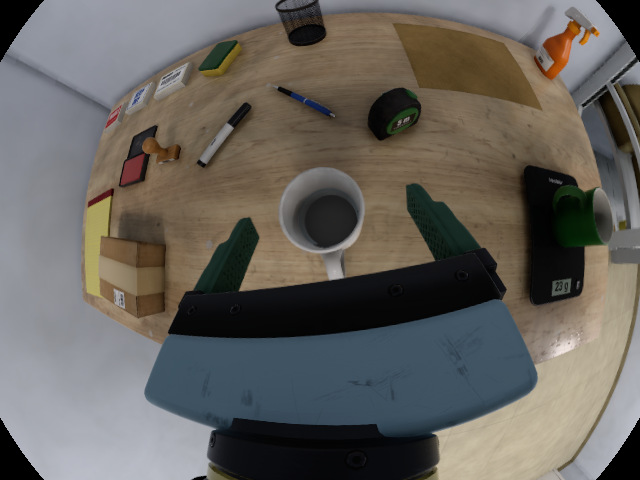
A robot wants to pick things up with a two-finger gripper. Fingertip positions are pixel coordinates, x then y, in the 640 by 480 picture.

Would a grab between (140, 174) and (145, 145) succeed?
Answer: No

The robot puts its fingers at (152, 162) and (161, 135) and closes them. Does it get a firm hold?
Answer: Yes

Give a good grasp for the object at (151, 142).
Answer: [[153, 160], [158, 138]]

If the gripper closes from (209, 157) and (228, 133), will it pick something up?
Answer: No

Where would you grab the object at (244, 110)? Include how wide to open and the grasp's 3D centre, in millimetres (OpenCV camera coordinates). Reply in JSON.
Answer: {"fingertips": [[216, 131], [235, 142]], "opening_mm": 59, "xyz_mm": [-164, -178, 328]}

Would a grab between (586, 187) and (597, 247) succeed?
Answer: Yes

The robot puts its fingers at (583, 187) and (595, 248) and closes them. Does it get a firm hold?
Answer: Yes

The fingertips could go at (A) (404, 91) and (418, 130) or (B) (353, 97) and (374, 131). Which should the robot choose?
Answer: A

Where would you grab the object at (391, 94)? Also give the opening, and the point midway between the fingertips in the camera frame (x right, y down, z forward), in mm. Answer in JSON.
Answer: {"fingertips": [[368, 104], [421, 122]], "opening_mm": 74, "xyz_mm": [99, -168, 246]}

